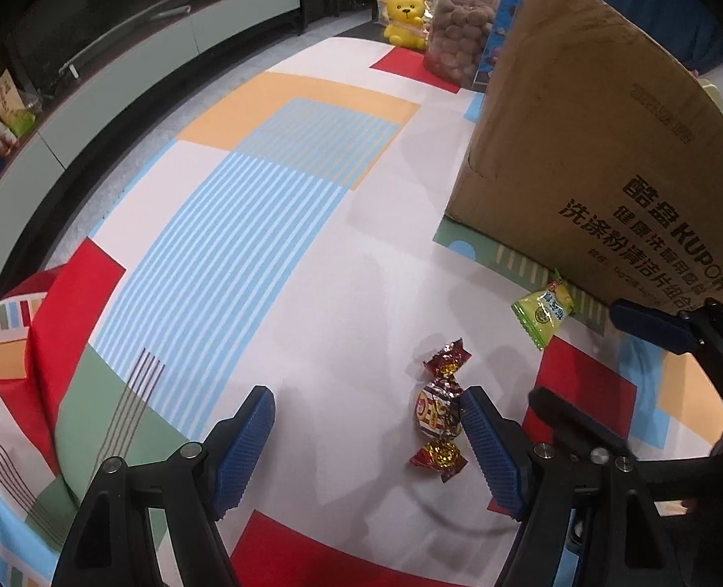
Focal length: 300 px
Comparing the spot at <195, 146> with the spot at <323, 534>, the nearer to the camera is the spot at <323, 534>.
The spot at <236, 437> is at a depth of 8 centimetres.
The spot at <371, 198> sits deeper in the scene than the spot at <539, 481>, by 12 centimetres.
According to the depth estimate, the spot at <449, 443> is 12 centimetres from the camera.
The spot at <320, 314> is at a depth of 15 centimetres.
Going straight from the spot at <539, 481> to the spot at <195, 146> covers 29 centimetres.
